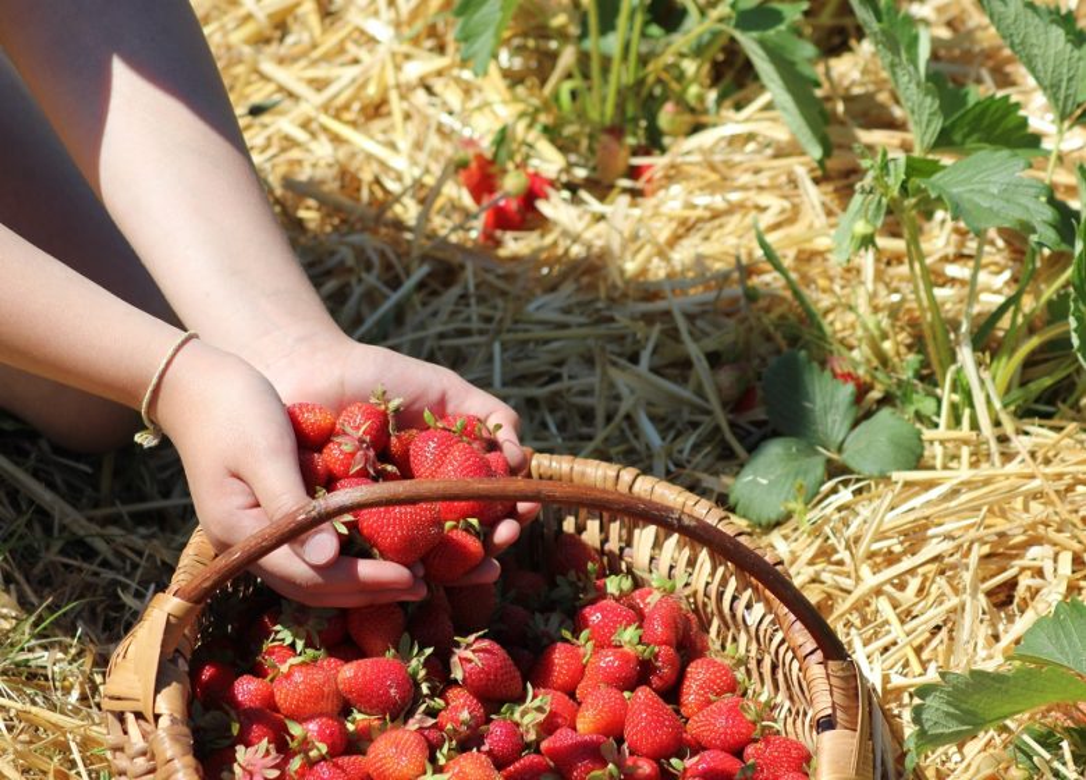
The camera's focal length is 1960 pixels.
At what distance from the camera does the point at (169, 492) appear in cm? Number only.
114.6
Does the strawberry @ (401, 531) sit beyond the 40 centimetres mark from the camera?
Yes
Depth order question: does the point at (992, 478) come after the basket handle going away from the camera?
Yes
